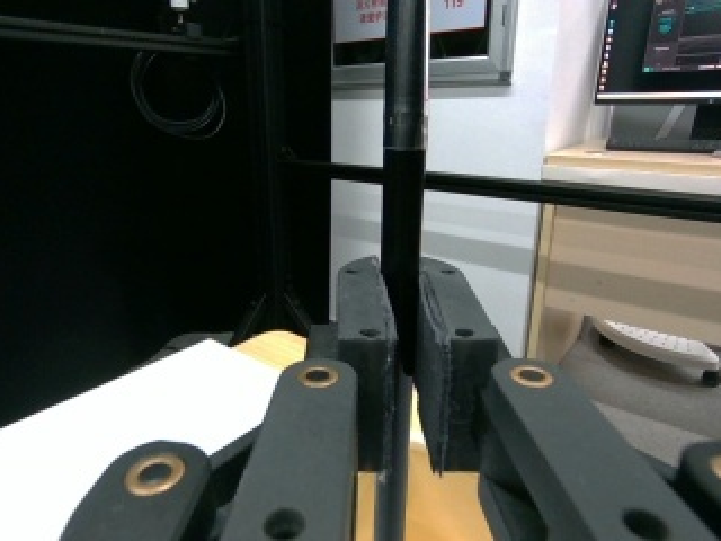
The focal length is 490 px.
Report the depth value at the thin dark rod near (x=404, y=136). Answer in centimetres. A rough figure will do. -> Around 9 centimetres
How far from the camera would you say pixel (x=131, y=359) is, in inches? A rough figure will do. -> Around 54 inches
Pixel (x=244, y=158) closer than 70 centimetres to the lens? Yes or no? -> No
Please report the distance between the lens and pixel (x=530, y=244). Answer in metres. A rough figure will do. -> Around 1.33 metres
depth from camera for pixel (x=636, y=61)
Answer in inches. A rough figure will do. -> Around 55 inches
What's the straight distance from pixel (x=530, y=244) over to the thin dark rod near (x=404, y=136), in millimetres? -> Around 1317 millimetres
